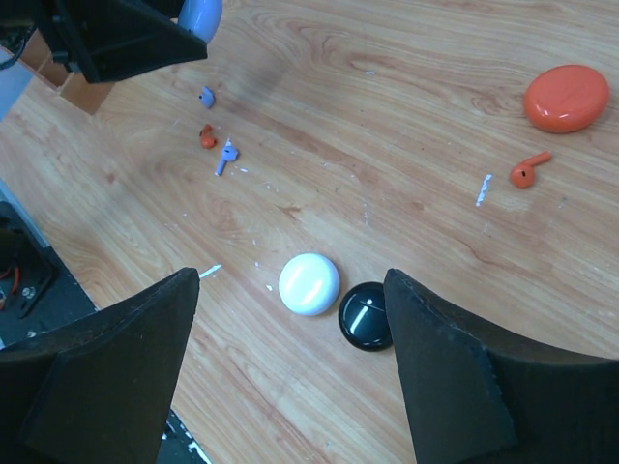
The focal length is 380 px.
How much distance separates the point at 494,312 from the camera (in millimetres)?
249

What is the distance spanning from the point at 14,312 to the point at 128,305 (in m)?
0.464

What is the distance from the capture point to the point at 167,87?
47.2 cm

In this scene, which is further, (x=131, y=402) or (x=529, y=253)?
(x=529, y=253)

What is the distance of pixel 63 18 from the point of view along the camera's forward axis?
0.226 metres

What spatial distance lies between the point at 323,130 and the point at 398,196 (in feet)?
0.332

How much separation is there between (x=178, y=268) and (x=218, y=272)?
0.050 meters

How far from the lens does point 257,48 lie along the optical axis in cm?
42.5

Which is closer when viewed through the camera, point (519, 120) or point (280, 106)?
point (519, 120)

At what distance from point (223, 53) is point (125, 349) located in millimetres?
433

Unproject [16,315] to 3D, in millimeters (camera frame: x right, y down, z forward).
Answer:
(-346, 103, 445)

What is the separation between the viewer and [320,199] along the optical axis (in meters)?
0.330

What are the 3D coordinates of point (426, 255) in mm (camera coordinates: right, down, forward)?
(88, 19, 279)

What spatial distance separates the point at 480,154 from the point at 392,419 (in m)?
0.203

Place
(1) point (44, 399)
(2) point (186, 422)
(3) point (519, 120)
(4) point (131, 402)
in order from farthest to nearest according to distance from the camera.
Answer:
(2) point (186, 422)
(3) point (519, 120)
(4) point (131, 402)
(1) point (44, 399)

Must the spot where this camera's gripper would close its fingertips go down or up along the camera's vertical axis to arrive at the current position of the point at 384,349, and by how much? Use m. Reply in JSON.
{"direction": "down", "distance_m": 0.063}

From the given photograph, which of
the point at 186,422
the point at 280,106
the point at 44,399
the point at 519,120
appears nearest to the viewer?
the point at 44,399

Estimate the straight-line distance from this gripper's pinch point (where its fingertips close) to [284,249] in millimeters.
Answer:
181

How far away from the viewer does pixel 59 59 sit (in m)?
0.252

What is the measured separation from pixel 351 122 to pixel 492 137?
0.119 meters

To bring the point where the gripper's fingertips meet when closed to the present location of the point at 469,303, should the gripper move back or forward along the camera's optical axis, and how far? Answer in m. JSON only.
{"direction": "forward", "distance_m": 0.108}

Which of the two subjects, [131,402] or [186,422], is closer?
[131,402]

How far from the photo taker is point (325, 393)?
27.8 cm

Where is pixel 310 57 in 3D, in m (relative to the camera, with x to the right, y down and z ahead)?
(0.004, -0.178, 0.387)

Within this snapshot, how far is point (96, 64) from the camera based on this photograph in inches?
10.01

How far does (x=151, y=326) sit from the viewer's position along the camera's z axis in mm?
104

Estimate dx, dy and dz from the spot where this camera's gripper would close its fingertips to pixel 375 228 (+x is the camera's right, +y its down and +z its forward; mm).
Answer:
(62, -20, 152)
